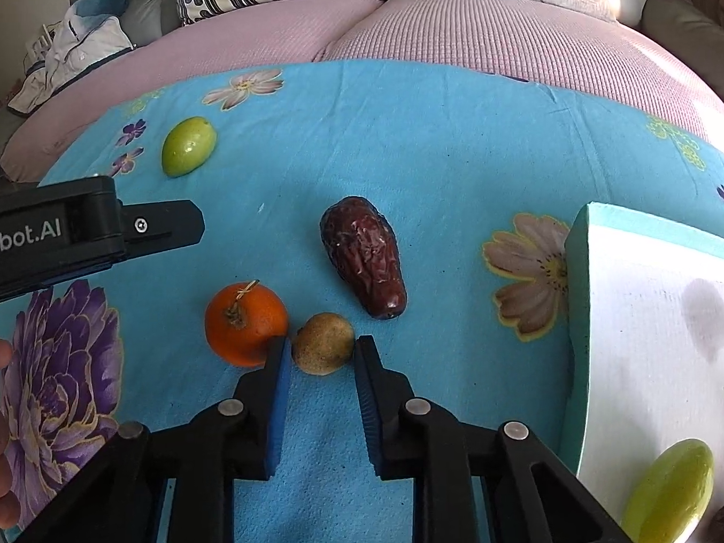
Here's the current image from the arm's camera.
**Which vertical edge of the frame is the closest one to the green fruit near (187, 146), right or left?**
left

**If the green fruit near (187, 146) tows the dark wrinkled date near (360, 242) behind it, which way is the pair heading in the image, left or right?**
left

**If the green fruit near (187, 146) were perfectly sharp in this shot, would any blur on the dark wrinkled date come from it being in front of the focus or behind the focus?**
in front of the focus

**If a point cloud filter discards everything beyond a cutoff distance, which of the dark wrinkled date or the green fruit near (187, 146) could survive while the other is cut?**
the dark wrinkled date

